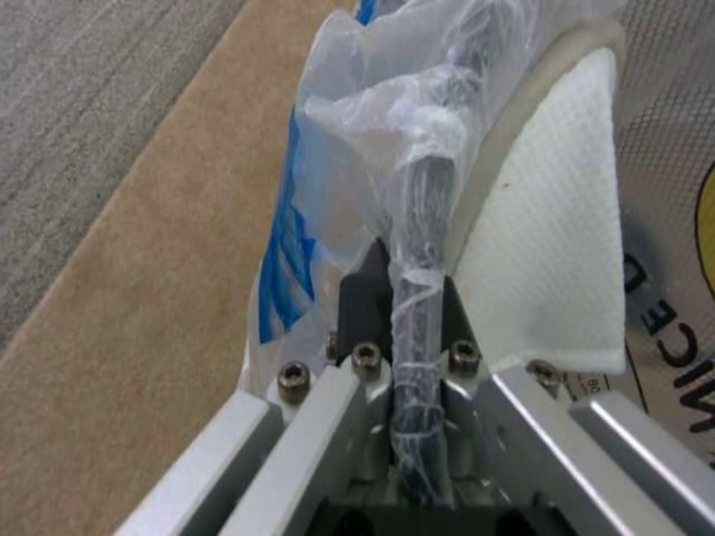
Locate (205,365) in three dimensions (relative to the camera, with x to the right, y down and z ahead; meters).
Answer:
(-0.168, 0.078, 0.398)

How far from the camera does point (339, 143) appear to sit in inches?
4.70

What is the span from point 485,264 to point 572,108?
0.174 feet

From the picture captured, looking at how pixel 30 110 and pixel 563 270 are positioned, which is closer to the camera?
pixel 563 270

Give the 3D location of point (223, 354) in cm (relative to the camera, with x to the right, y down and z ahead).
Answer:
(-15.1, 7.0, 40.7)

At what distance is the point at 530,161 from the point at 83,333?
444 mm

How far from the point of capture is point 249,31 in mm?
612

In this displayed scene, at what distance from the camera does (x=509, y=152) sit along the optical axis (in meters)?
0.134

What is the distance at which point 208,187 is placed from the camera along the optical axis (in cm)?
48.2

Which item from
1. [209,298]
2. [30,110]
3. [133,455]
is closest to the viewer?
[133,455]

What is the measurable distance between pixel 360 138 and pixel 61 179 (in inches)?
19.86

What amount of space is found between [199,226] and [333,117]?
1.279ft

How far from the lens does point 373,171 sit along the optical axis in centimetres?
11.5

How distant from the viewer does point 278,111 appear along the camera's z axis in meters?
0.558

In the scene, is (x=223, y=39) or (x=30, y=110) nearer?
(x=30, y=110)

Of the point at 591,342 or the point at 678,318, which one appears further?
the point at 678,318

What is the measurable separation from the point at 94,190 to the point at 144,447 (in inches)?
10.08

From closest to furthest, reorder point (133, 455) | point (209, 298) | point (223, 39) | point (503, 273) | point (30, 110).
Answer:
point (503, 273), point (133, 455), point (209, 298), point (30, 110), point (223, 39)

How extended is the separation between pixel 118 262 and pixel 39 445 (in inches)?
6.13

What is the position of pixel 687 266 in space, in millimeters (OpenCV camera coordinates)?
(172, -2, 189)

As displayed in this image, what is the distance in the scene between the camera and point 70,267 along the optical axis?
407mm

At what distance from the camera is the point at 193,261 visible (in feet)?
1.444

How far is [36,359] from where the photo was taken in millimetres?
367
